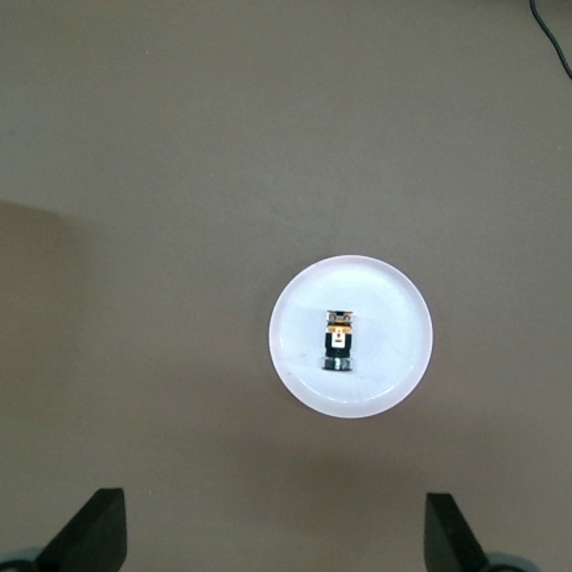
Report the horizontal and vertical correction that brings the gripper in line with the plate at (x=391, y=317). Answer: right: 10.3 cm / up: 1.2 cm
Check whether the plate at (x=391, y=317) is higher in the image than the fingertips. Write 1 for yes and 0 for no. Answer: 1
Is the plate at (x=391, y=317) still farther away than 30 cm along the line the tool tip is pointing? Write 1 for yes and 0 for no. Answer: 1
